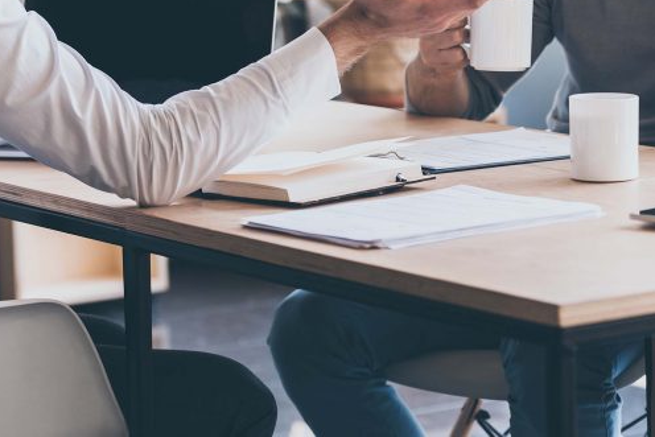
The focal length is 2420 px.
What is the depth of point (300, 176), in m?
2.893
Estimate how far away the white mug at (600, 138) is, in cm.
295.4
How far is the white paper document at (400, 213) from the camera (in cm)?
258.9
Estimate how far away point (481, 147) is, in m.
3.340
